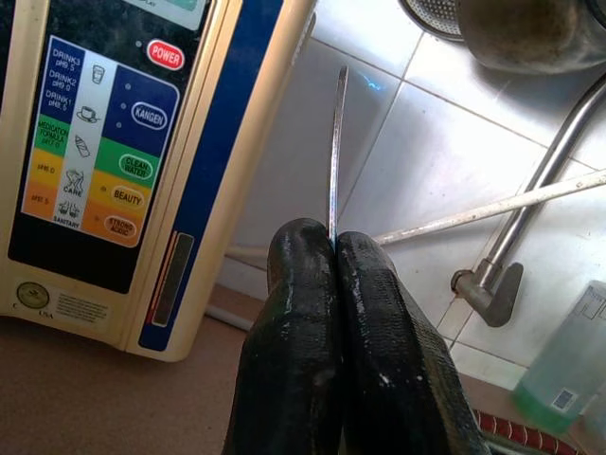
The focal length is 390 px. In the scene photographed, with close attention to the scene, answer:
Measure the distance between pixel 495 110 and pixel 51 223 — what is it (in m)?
0.404

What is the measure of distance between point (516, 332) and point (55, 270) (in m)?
0.488

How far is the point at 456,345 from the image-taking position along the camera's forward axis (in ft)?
1.531

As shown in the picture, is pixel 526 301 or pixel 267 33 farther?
pixel 526 301

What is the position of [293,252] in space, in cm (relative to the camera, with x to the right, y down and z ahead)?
(-0.3, 0.6, 8.2)

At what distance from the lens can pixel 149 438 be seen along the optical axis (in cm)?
23.6

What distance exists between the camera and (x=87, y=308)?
244 millimetres

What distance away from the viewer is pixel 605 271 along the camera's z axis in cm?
44.7

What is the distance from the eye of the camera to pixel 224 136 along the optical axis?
21.5cm

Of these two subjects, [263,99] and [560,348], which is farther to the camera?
[560,348]

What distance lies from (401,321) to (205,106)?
18.2 centimetres

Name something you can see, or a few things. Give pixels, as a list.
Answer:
- thin metal utensil (334, 152)

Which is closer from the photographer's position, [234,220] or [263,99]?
[263,99]

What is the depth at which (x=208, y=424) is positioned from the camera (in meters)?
0.264

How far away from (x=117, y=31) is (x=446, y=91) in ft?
1.014

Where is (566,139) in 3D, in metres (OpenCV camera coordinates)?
(0.257, -0.085, 0.372)

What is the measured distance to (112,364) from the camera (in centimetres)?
27.3

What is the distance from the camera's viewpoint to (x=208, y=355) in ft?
1.057
